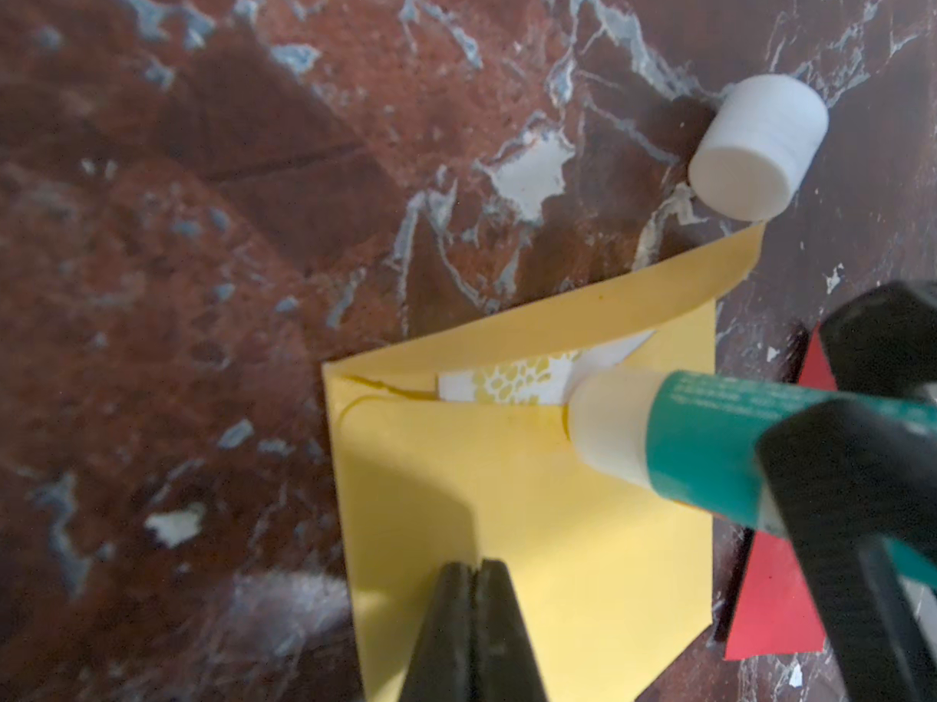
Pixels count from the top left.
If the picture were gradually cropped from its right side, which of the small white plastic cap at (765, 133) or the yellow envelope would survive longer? the yellow envelope
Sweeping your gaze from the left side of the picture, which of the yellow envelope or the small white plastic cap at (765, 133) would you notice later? the small white plastic cap
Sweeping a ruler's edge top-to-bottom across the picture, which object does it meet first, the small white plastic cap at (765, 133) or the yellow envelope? the small white plastic cap
